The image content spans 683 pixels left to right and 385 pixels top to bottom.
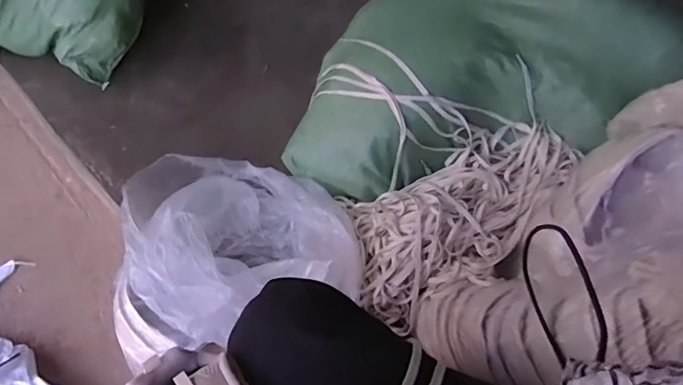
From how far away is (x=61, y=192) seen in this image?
954 mm

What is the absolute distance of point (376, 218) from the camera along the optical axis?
0.824m

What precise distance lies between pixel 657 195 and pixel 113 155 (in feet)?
3.182

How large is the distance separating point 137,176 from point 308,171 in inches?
12.20

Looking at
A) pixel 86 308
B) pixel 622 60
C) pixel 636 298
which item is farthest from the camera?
pixel 86 308

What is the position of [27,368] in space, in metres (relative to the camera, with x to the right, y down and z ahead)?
(-0.500, 0.281, 0.687)

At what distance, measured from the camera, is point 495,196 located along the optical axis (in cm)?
80.0

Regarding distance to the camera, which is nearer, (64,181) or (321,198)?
(321,198)

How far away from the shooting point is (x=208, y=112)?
43.29 inches

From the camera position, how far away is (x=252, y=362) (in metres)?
0.408

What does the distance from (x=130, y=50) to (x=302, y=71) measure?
45.4 cm

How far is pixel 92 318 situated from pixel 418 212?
2.038 feet

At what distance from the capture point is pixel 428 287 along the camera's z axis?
759 mm

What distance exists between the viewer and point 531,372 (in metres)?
0.595

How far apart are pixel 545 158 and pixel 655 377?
0.537 metres

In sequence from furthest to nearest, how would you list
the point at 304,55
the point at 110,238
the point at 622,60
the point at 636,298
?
the point at 304,55 → the point at 110,238 → the point at 622,60 → the point at 636,298

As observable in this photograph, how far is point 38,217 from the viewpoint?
919 millimetres

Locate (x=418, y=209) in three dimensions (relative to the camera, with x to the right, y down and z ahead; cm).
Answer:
(12.1, 2.8, 78.3)

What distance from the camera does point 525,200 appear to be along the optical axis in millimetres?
761

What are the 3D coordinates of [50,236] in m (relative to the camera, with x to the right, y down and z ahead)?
(-0.602, 0.090, 0.899)

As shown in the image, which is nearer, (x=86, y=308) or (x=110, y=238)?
(x=86, y=308)

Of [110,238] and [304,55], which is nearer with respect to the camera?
[110,238]

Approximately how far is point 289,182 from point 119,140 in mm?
452
